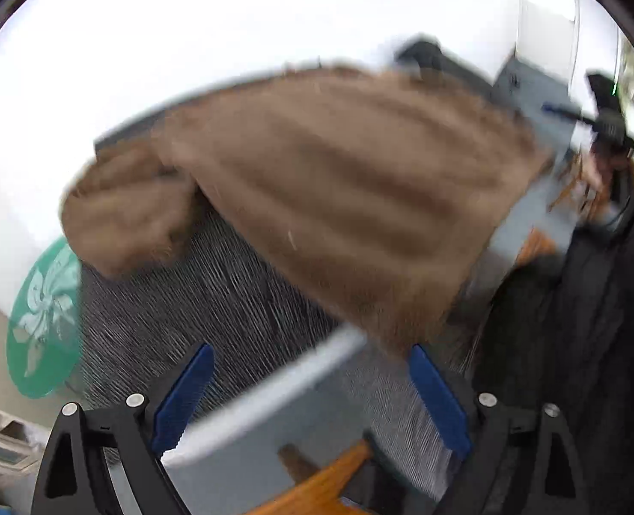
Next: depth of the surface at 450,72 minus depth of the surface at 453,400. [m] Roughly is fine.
0.70

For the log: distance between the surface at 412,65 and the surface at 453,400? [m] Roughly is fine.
1.22

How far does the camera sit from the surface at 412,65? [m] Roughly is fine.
0.85

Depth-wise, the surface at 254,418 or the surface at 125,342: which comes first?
surface at 254,418

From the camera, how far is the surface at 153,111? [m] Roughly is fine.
0.52

